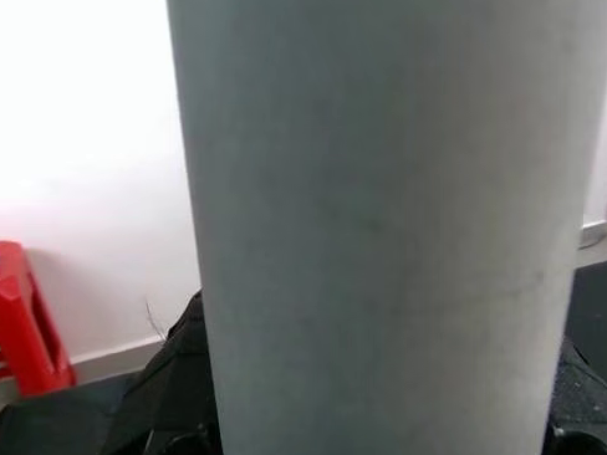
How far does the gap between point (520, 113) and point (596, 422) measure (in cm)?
4.0

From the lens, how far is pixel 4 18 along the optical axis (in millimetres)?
977

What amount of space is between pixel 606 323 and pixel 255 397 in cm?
29.9

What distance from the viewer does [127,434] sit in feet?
0.204

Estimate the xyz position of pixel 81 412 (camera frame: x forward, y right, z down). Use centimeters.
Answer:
(24.5, -10.8, 9.0)

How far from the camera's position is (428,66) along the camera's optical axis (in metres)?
0.046

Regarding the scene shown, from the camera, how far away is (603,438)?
0.060m

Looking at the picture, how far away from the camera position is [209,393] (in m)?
0.065

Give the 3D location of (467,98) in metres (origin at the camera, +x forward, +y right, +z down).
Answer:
(0.047, 0.015, -0.012)

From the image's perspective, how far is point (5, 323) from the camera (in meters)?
0.921

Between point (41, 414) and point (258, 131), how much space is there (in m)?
0.251

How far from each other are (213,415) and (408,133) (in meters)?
0.040

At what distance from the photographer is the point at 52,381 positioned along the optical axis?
3.226ft

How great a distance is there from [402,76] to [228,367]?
3.5 cm

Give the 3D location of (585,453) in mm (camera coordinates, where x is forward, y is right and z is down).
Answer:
(61, 34, 27)

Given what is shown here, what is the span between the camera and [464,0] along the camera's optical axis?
1.74 inches

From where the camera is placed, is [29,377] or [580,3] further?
[29,377]

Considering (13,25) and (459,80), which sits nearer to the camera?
(459,80)

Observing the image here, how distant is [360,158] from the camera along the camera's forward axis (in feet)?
0.159

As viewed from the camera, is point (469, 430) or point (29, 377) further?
point (29, 377)
